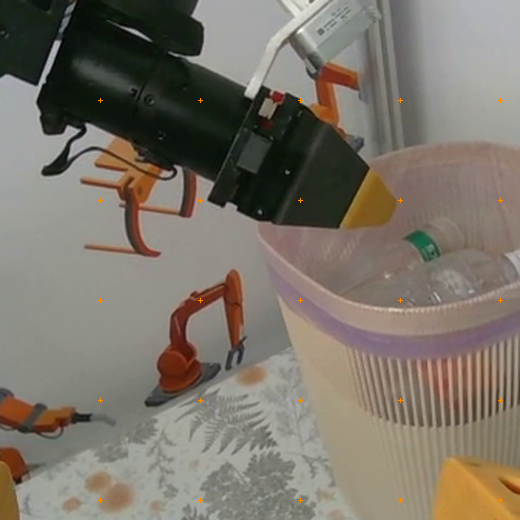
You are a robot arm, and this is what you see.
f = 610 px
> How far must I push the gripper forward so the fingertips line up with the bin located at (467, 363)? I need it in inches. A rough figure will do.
10 inches
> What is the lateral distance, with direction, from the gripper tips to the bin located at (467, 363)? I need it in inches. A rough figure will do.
right: 6 inches
